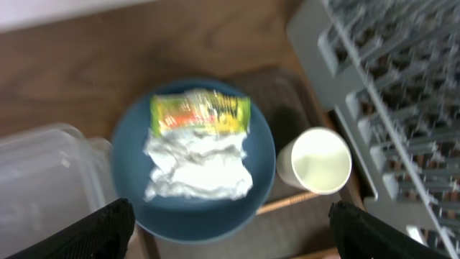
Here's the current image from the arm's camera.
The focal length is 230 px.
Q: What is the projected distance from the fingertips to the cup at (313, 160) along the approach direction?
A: Looks like 7.5 in.
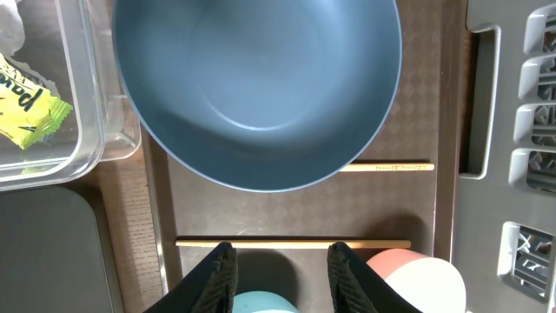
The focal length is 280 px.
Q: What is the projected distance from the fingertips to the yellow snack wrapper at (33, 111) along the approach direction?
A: Looks like 3.7 in.
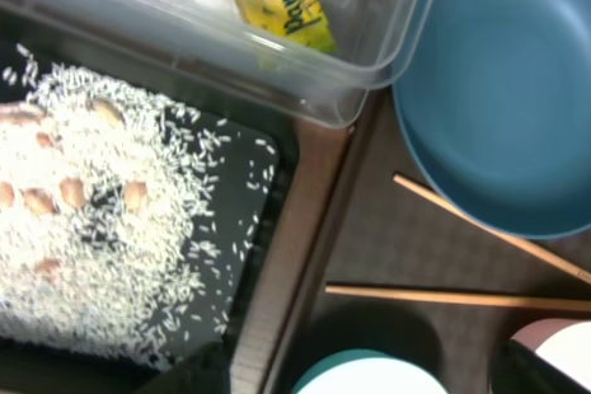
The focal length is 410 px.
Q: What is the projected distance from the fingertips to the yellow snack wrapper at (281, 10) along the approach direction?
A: Looks like 7.8 in.
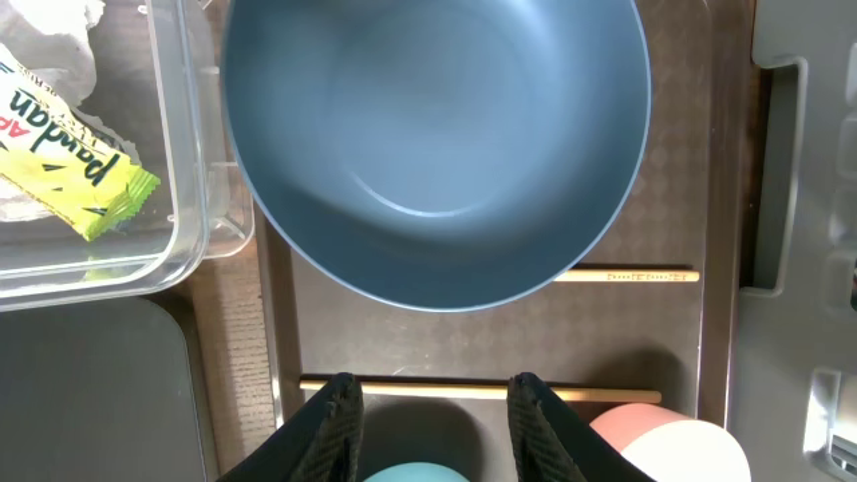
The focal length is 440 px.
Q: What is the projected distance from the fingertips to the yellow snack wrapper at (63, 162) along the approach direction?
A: Looks like 4.0 in.
